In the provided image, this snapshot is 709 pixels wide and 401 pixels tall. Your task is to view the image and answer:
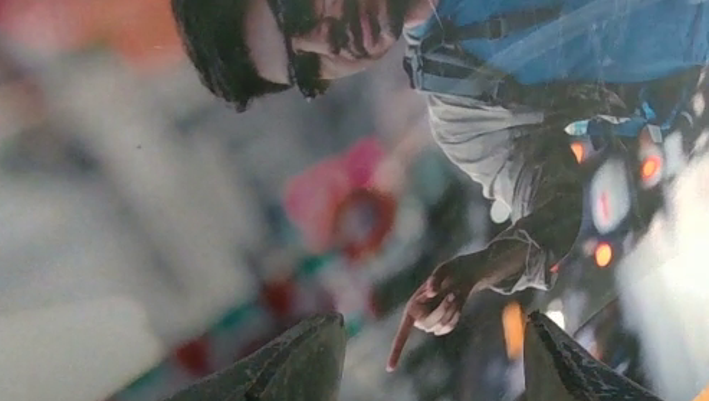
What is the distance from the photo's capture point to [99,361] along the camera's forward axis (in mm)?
126

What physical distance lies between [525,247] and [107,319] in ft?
0.371

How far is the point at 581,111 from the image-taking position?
0.588ft

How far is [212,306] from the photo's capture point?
0.135 m

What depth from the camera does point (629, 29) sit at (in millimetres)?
180

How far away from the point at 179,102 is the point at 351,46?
0.124ft

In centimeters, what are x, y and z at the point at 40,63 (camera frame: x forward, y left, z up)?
(11.0, 5.0, 2.2)

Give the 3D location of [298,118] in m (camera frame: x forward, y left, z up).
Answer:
(0.135, 0.011, 0.017)

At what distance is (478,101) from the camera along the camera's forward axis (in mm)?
158

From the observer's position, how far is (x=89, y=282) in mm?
122

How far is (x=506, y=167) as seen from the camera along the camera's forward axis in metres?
0.169

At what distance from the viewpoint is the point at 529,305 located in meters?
0.189

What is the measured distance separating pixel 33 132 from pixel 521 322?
13.9cm

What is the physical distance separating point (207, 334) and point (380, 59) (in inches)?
2.77

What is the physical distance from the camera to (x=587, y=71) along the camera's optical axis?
0.577 feet

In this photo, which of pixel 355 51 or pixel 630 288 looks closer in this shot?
pixel 355 51

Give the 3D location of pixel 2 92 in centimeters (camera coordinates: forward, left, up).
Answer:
(10.9, 5.5, 1.7)

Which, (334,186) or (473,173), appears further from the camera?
(473,173)

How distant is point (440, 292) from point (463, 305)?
10 millimetres

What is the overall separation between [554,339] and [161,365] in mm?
80

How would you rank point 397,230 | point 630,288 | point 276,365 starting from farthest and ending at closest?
point 630,288 → point 397,230 → point 276,365

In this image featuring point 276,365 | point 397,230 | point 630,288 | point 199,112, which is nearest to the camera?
point 276,365

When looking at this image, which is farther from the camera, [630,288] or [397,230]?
[630,288]
